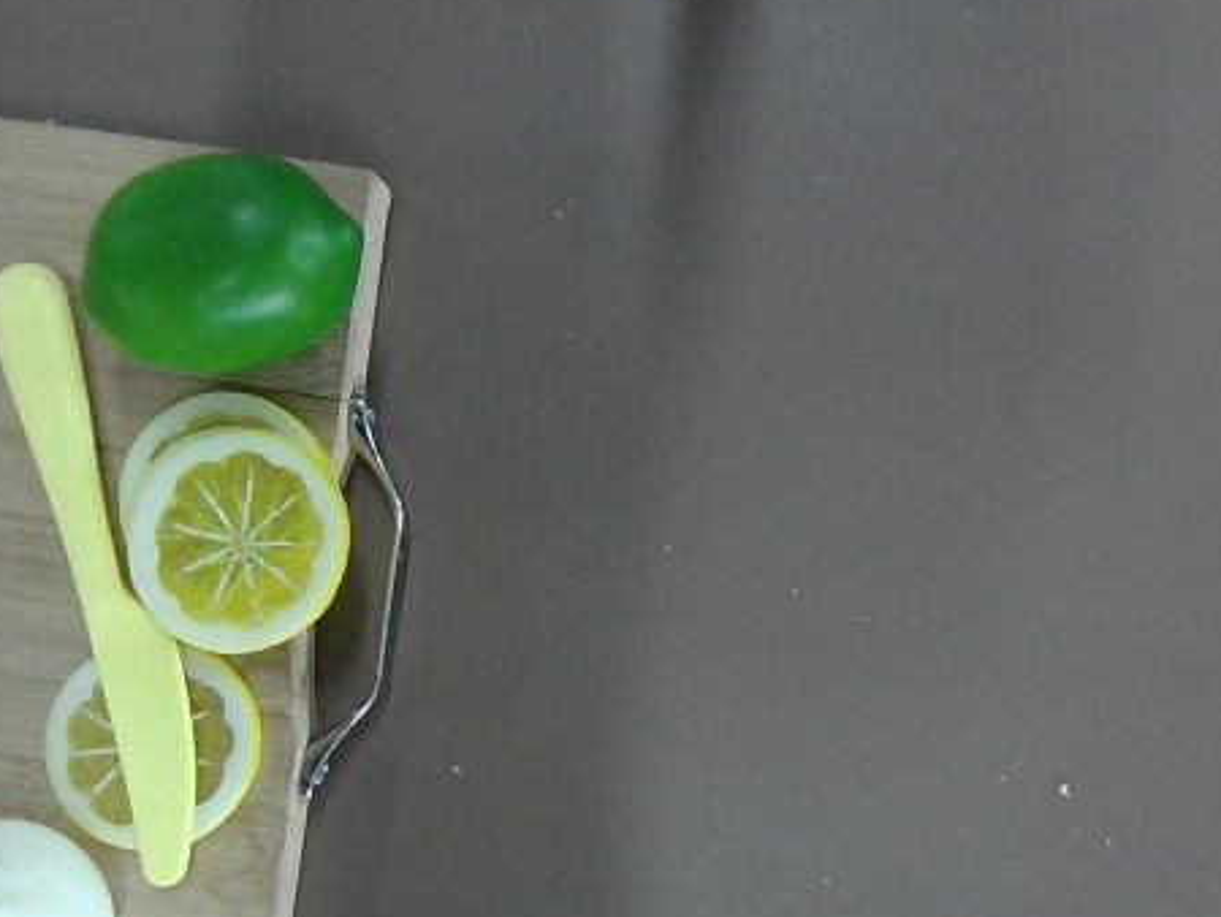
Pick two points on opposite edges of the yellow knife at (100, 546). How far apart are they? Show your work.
Real size ≈ 16.9 cm
Endpoints: (21, 263), (189, 861)
Size in the image = √((189 - 21)² + (861 - 263)²) = 621 px
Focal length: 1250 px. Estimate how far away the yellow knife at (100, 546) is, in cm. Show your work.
Distance = focal length · real size / size in the image = 1250 · 16.9 / 621 = 34.0 cm
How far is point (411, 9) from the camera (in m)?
0.363
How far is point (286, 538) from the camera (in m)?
0.332
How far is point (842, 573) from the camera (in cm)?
36.5
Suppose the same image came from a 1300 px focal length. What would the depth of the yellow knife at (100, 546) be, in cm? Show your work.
Distance = focal length · real size / size in the image = 1300 · 16.9 / 621 = 35.4 cm
